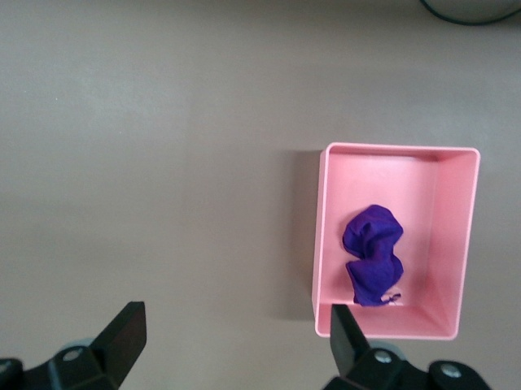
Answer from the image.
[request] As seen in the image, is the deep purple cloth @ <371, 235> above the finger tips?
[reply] yes
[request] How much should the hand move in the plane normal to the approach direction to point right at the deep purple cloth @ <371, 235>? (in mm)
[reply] 208 mm right; 55 mm down
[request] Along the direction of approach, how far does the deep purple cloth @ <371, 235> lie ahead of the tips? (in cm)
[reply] 39.0 cm
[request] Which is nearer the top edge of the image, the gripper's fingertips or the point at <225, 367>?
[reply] the gripper's fingertips
